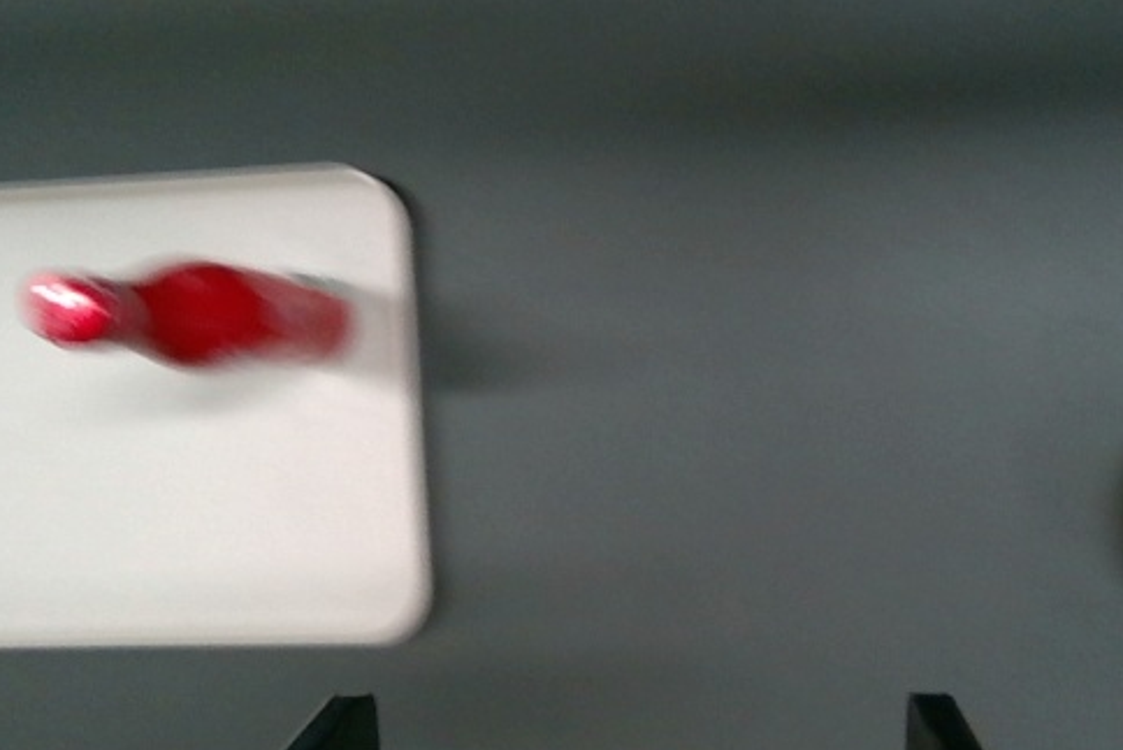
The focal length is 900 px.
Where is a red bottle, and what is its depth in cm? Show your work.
Pixel: (200, 312)
Edge pixels: (186, 263), (186, 365)
Span in the image = 365 − 263 = 102 px
Real span ≈ 4.0 cm
Distance from the camera = focal length × real span ÷ span in the image = 900 × 4.0 ÷ 102 = 35.3 cm
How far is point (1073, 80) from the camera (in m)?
0.472
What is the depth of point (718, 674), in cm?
50.2
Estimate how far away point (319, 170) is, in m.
0.496
